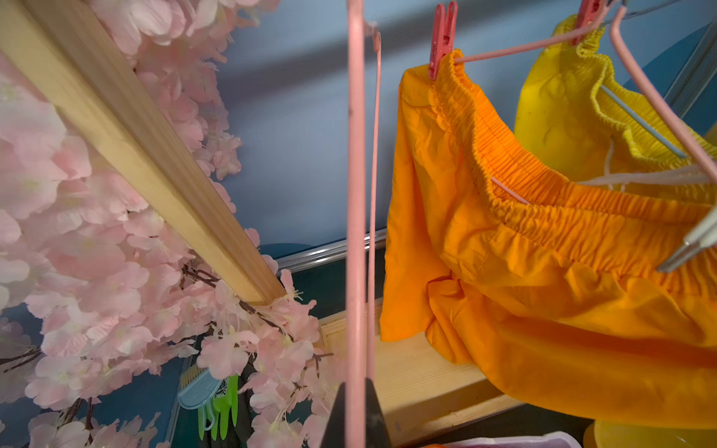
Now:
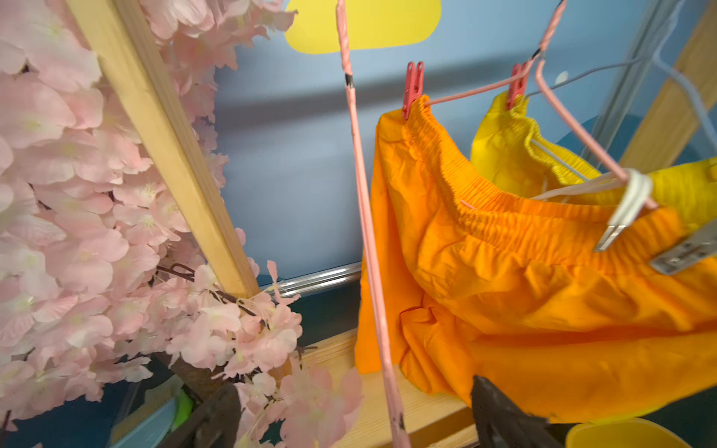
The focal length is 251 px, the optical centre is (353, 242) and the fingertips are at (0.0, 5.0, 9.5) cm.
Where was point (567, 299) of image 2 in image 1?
[613, 311]
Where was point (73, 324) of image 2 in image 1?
[120, 336]
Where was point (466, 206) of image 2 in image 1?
[501, 189]
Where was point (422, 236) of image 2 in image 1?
[449, 218]
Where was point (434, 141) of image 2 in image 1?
[466, 110]
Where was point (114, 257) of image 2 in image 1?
[139, 284]
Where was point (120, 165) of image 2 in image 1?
[121, 208]
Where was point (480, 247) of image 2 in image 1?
[514, 240]
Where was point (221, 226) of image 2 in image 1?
[228, 246]
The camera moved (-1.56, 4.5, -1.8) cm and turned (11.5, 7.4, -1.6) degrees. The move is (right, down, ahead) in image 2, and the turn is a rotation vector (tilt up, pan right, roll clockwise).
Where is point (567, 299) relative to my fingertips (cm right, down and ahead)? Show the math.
Same point in image 1: (613, 311)
Lens distortion: small
Without the rotation = (613, 311) rotated by (-11.5, -7.4, 1.6) degrees = (567, 364)
Shift in y = 364 - 299 = 65 px
Pixels from centre = 364 - 242 = 122 px
Depth = (focal length · move down - pixels from centre · move ahead) / shift = (251 · 4.5 - 122 · (-1.8)) / 65 = (1129.5 - (-219.6)) / 65 = 1349.1 / 65 = 20.8 cm
Right of the camera ≈ 17.7 cm
Down from the camera ≈ 4.3 cm
From the fingertips = (right, down, depth) - fingertips = (17.7, 4.3, 20.8) - (0.0, 5.0, 9.5) = (17.7, -0.7, 11.3) cm
Between the fingers? no
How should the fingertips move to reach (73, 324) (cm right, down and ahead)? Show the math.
Same point in image 1: (120, 336)
Lens distortion: small
Without the rotation = (120, 336) rotated by (-11.5, -7.4, 1.6) degrees = (13, 411)
Shift in y = 411 - 324 = 87 px
Pixels from centre = 411 - 242 = 169 px
Depth = (focal length · move down - pixels from centre · move ahead) / shift = (251 · 4.5 - 169 · (-1.8)) / 87 = (1129.5 - (-304.2)) / 87 = 1433.7 / 87 = 16.5 cm
Right of the camera ≈ -18.5 cm
Down from the camera ≈ 4.9 cm
From the fingertips = (right, down, depth) - fingertips = (-18.5, 4.9, 16.5) - (0.0, 5.0, 9.5) = (-18.5, -0.1, 7.0) cm
Between the fingers? no
